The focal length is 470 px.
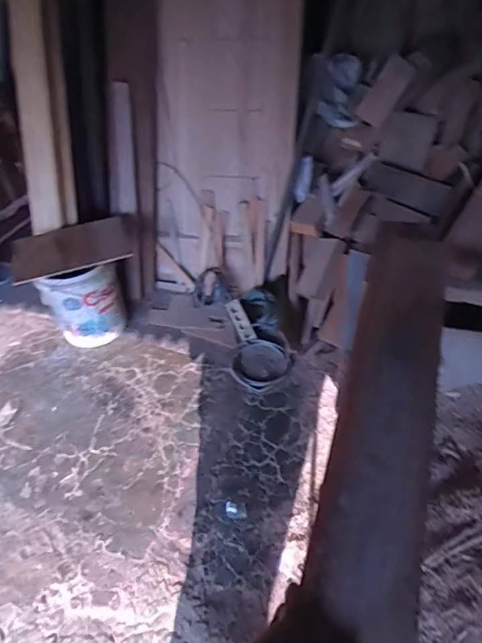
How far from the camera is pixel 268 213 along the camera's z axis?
2.018m

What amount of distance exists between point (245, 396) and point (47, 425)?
2.303 ft

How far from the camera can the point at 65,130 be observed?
5.993 feet

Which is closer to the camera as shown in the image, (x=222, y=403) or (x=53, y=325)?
(x=222, y=403)

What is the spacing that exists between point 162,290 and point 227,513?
1.041 m

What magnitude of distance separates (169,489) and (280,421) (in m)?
0.439

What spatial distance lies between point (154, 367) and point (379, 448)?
132.4 centimetres

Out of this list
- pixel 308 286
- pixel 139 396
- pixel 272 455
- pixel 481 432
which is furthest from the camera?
pixel 308 286

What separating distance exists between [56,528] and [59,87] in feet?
4.805

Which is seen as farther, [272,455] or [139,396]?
[139,396]

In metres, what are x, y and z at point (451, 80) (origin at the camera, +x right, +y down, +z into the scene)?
(0.823, -0.941, 1.852)

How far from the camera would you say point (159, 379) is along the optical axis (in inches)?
70.48

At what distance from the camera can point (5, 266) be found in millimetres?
2028

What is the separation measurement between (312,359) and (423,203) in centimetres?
72.7

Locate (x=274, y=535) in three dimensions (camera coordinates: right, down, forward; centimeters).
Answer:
(9.5, 61.1, 135.4)

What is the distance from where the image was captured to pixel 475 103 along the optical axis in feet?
6.064

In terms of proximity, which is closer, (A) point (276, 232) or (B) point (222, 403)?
(B) point (222, 403)

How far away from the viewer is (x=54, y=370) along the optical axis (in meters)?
1.819

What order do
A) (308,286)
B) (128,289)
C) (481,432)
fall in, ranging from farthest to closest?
(128,289), (308,286), (481,432)

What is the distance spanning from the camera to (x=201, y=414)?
1663 millimetres

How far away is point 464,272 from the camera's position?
150.5 cm

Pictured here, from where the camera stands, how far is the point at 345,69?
6.585 ft

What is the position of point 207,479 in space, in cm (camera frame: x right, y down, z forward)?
(-10.4, 49.7, 148.8)
